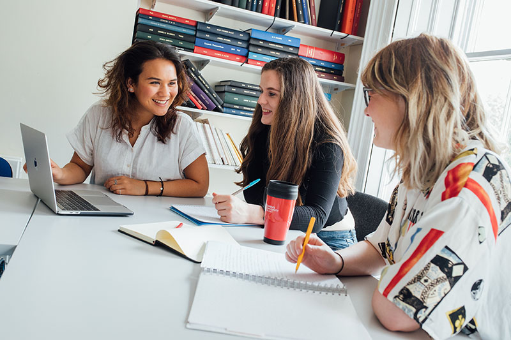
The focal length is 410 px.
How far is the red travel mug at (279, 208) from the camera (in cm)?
109.9
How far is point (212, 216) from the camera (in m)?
1.310
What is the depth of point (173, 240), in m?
0.997
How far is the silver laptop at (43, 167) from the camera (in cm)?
120.7
